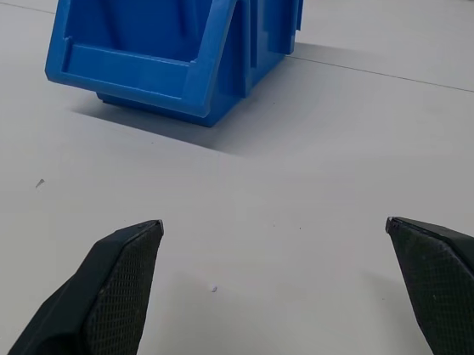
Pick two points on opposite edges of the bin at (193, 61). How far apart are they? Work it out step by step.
Actual size ≈ 17.9 cm
Opposite edges: (47, 61), (280, 61)
Size in the image = 280 - 47 = 233 px
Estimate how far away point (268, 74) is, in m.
0.277
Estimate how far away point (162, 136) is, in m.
0.217
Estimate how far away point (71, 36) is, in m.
0.210
